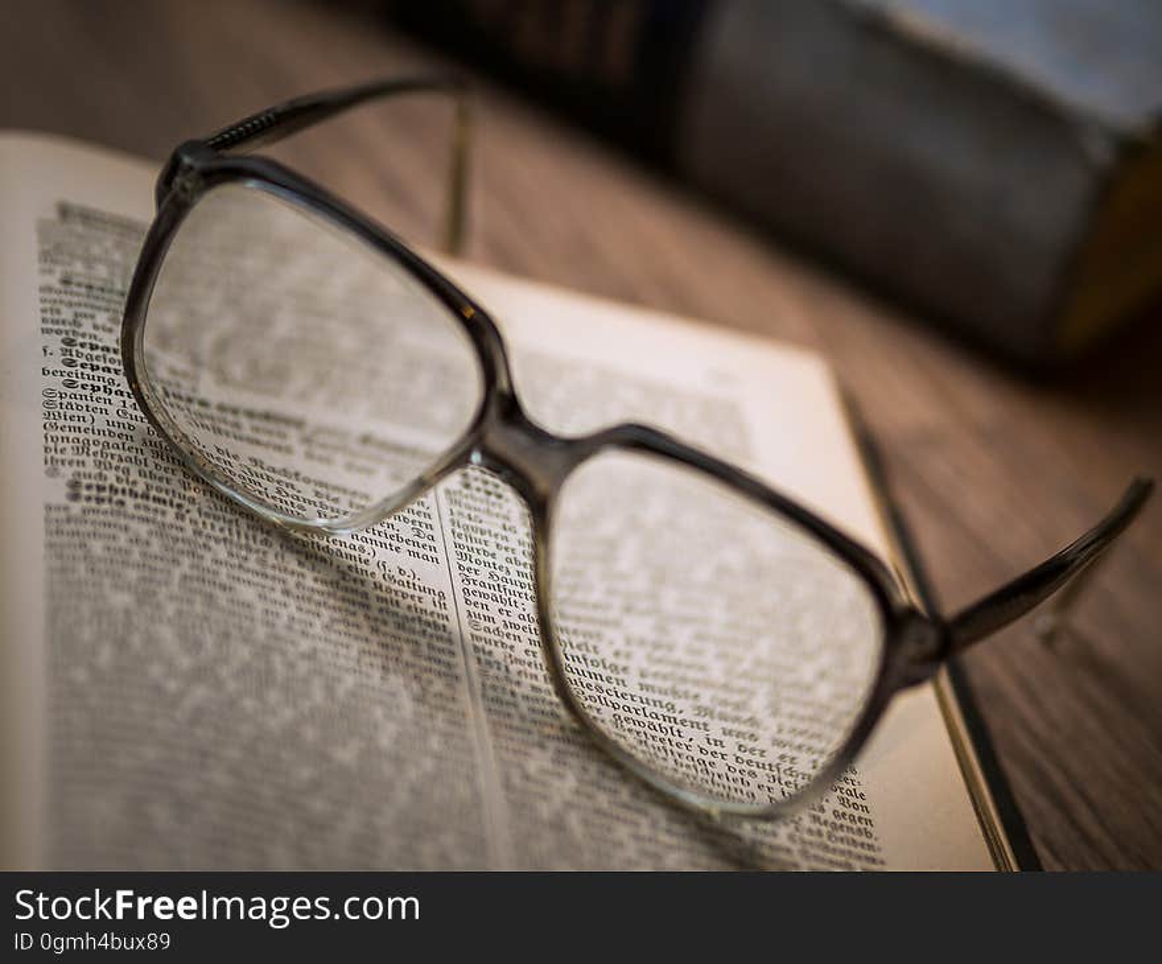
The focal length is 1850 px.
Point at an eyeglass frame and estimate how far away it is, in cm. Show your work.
Pixel: (548, 450)
Edges: (160, 189), (936, 664)
Size in pixels = sqrt((936 - 160)^2 + (664 - 189)^2) = 910 px
Real size ≈ 14.2 cm
Distance from the camera = focal length * real size / size in pixels = 1850 * 14.2 / 910 = 28.9 cm
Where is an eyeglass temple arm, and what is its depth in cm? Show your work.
Pixel: (343, 102)
Edges: (204, 139), (468, 152)
Size in pixels = sqrt((468 - 204)^2 + (152 - 139)^2) = 264 px
Real size ≈ 4.7 cm
Distance from the camera = focal length * real size / size in pixels = 1850 * 4.7 / 264 = 32.9 cm
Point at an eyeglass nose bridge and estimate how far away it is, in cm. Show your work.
Pixel: (523, 452)
Edges: (483, 415), (559, 485)
Size in pixels = sqrt((559 - 483)^2 + (485 - 415)^2) = 103 px
Real size ≈ 1.6 cm
Distance from the camera = focal length * real size / size in pixels = 1850 * 1.6 / 103 = 28.7 cm
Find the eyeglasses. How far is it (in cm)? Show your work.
Pixel: (613, 509)
Edges: (153, 239), (874, 715)
Size in pixels = sqrt((874 - 153)^2 + (715 - 239)^2) = 864 px
Real size ≈ 14.5 cm
Distance from the camera = focal length * real size / size in pixels = 1850 * 14.5 / 864 = 31.0 cm
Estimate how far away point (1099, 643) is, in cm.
34.8
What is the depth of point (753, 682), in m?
0.302
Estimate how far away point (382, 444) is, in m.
0.325
